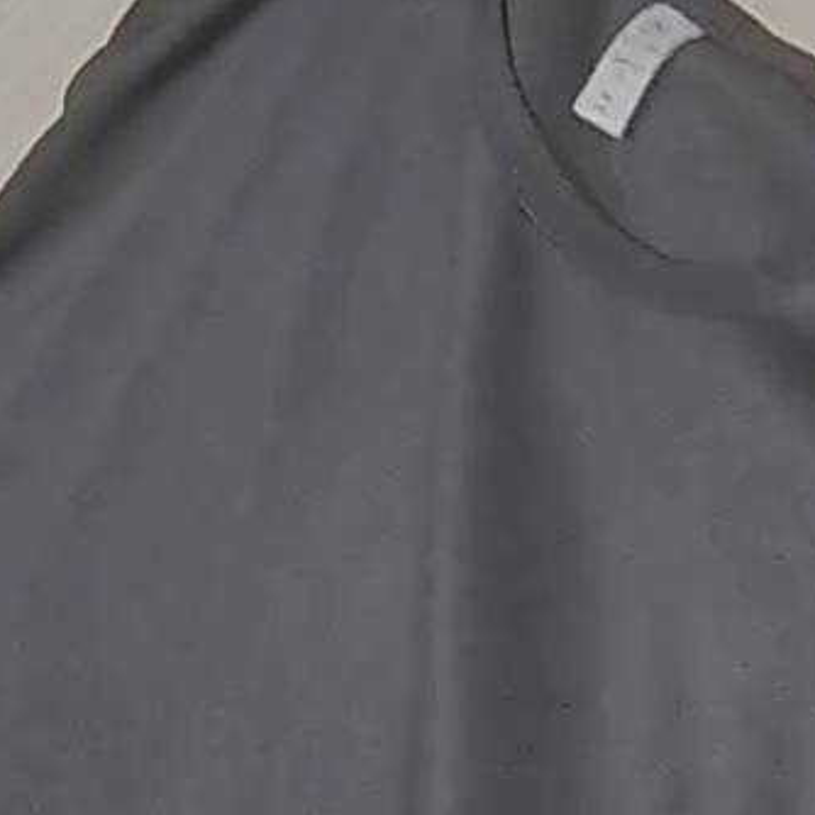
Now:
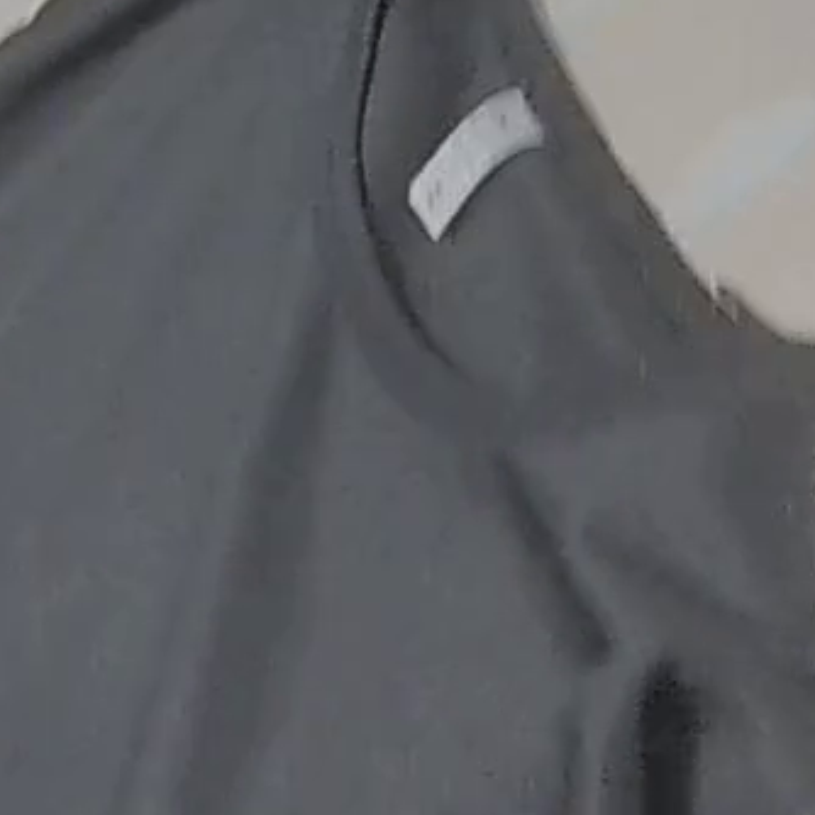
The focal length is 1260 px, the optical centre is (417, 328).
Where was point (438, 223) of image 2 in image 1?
[615, 125]
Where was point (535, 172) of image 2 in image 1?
[706, 60]
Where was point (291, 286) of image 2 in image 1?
[474, 213]
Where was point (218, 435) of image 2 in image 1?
[435, 357]
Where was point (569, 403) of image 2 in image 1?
[805, 239]
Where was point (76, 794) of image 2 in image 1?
[372, 709]
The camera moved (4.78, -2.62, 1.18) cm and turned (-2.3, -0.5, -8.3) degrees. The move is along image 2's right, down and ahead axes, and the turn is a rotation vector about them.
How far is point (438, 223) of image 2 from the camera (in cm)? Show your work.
Match in image 1: (615, 125)
Lens distortion: small
With the camera's turn undone = (615, 125) rotated by (2.3, 0.5, 8.3) degrees = (659, 104)
Parallax in x = 659 - 438 = 221 px
Pixels from centre = 659 - 417 = 242 px
Depth = (focal length · move right - pixels from centre · move ahead) / parallax = (1260 · 4.78 - 242 · 1.18) / 221 = (6022.8 - 285.56) / 221 = 5737.24 / 221 = 26.0 cm
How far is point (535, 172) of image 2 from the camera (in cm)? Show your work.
Match in image 1: (706, 60)
Lens distortion: small
With the camera's turn undone = (706, 60) rotated by (2.3, 0.5, 8.3) degrees = (760, 52)
Parallax in x = 760 - 535 = 225 px
Pixels from centre = 760 - 417 = 343 px
Depth = (focal length · move right - pixels from centre · move ahead) / parallax = (1260 · 4.78 - 343 · 1.18) / 225 = (6022.8 - 404.74) / 225 = 5618.06 / 225 = 25.0 cm
